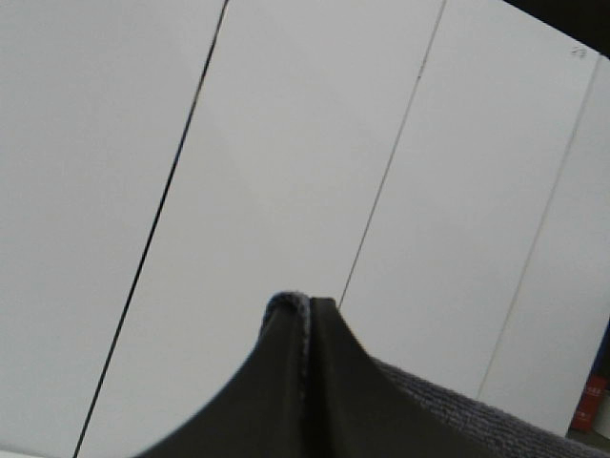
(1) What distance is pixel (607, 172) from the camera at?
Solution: 1.166 metres.
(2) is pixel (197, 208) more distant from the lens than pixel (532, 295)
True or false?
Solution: False.
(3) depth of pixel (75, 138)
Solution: 0.714 metres.
